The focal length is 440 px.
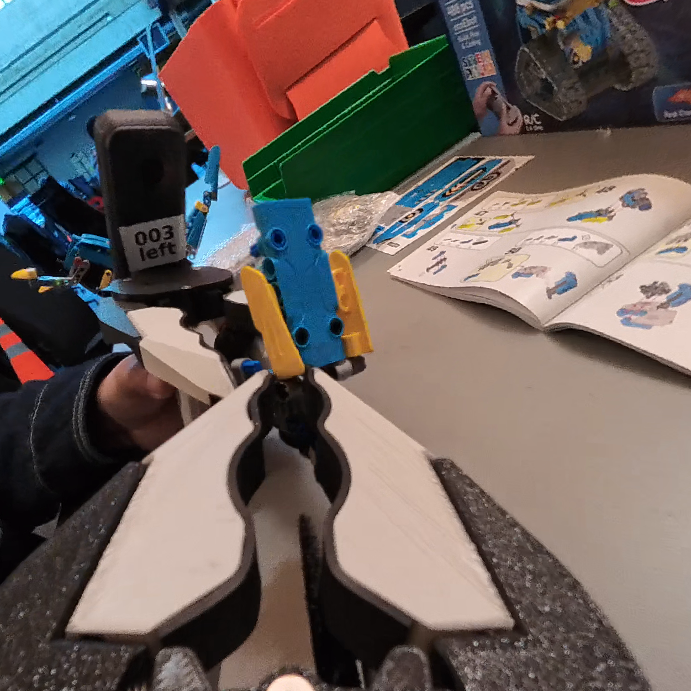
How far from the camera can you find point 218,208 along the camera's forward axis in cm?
114.7

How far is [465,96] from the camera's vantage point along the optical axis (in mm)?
626

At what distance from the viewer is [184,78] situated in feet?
2.840

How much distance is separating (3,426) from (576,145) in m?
0.566

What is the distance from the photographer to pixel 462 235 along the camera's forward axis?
16.93 inches

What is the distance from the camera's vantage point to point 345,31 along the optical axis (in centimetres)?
76.0

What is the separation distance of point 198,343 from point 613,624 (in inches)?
7.39

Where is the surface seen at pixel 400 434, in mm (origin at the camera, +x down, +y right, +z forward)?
(22, 12, 102)

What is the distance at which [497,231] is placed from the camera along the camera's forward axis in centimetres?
40.1

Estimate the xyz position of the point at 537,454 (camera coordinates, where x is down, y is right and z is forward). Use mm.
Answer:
(55, 91, 221)

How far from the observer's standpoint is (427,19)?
1.022 metres

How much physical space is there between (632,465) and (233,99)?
76.7cm

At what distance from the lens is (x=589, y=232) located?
1.035 ft

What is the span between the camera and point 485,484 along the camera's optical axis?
218 millimetres

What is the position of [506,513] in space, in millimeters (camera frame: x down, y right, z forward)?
(32, 29, 81)
